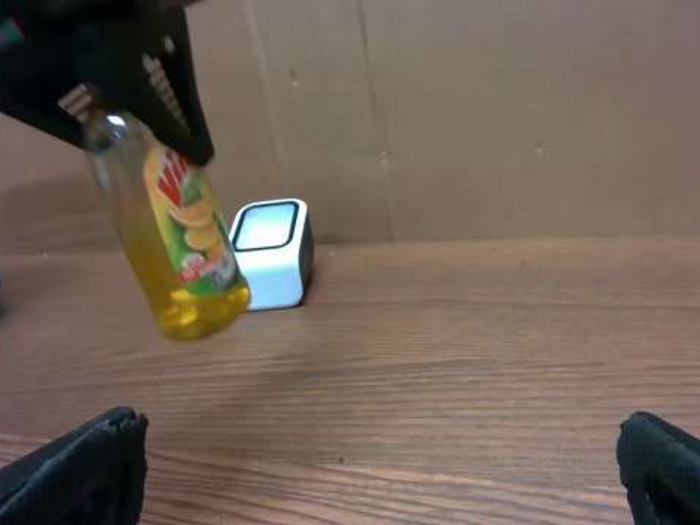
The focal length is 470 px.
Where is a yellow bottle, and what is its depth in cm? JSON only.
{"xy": [156, 190], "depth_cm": 24.4}
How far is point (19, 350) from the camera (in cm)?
51.6
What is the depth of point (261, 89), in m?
0.607
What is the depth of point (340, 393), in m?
0.388
